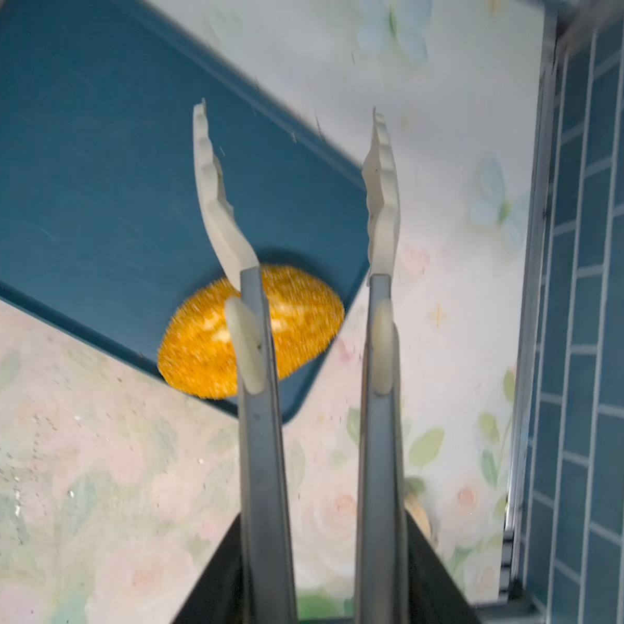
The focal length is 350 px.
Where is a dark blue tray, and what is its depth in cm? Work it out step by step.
Location: (34, 185)
Opposite edges: (53, 324), (232, 71)
Apparent size = sqrt((232 - 53)**2 + (324 - 71)**2) = 310 px
True size ~ 27.6 cm
Distance = focal length * true size / apparent size = 350 * 27.6 / 310 = 31.2 cm
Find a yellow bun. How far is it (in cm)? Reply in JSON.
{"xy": [196, 358], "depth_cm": 29.1}
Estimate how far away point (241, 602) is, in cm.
6.7
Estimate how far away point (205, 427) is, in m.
0.341
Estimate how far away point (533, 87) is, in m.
0.447
